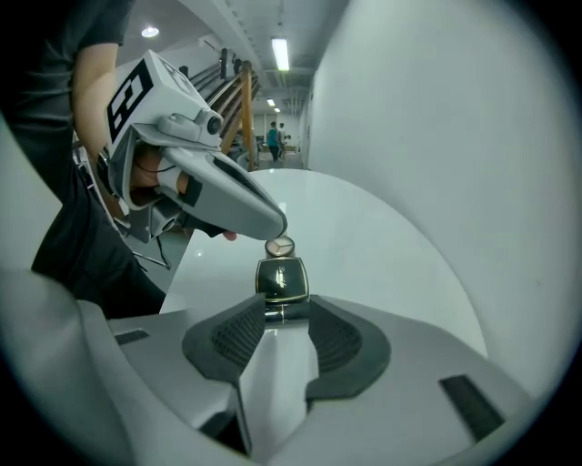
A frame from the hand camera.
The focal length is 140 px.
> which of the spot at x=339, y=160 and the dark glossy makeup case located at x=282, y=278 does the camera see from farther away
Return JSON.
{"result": "spot at x=339, y=160"}
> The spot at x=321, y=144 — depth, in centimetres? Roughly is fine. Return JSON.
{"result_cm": 159}
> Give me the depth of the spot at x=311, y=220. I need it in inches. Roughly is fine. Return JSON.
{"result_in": 13}
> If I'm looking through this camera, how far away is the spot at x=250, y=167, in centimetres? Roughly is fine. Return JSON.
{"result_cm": 266}
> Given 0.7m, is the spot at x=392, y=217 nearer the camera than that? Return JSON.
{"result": true}
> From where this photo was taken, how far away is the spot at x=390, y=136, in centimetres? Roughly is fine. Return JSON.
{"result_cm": 39}
